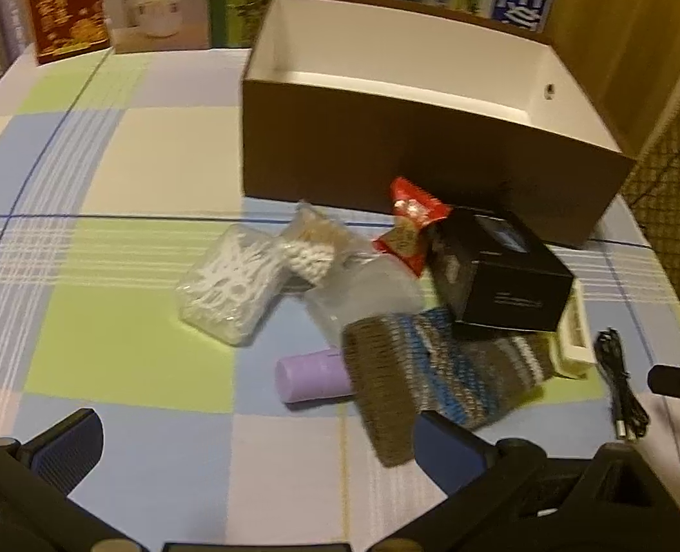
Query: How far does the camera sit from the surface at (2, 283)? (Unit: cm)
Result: The camera is 31.8cm from the surface at (2, 283).
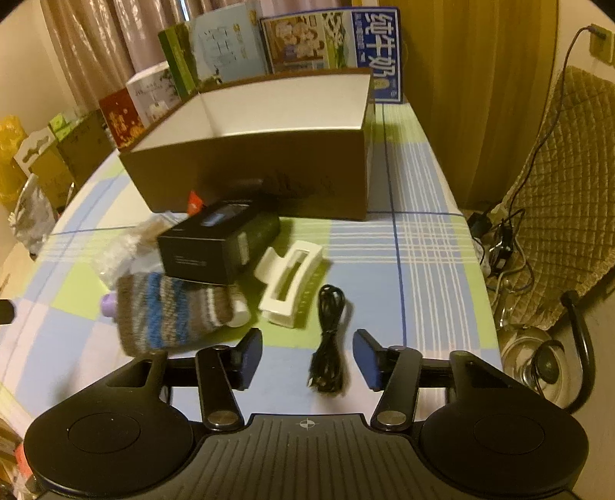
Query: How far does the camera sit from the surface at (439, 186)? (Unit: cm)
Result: The camera is 35.0cm from the surface at (439, 186).
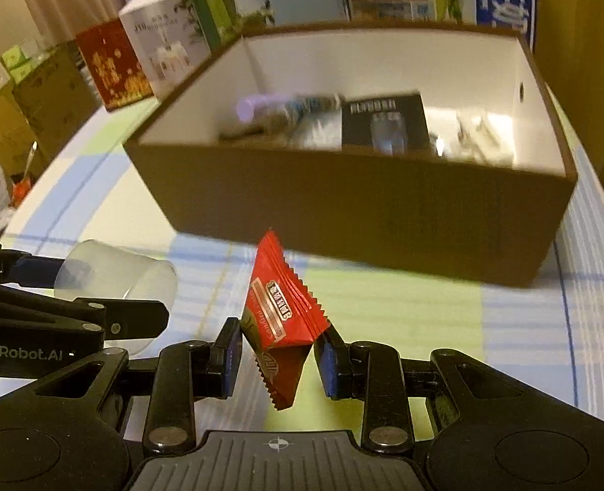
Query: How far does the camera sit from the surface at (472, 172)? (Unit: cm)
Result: The camera is 19.7cm from the surface at (472, 172).
